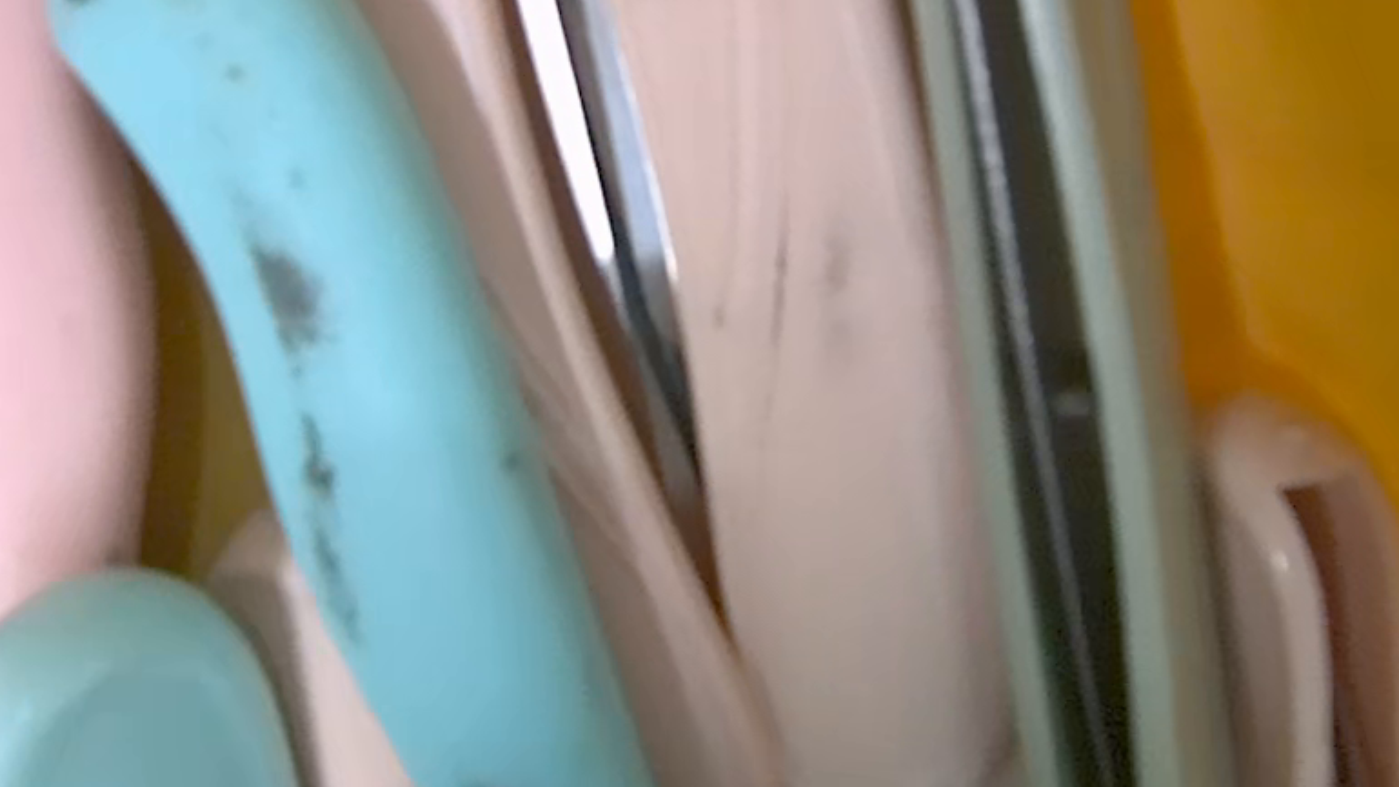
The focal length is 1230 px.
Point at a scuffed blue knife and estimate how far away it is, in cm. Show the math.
Position in the image: (353, 398)
Edges: (342, 655), (579, 554)
Size in pixels = sqrt((579 - 342)^2 + (655 - 554)^2) = 258 px
Real size: about 1.7 cm
Depth = focal length * real size / size in pixels = 1230 * 1.7 / 258 = 8.1 cm
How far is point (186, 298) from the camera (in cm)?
9.1
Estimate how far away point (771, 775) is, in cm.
8.9
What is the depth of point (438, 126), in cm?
7.9
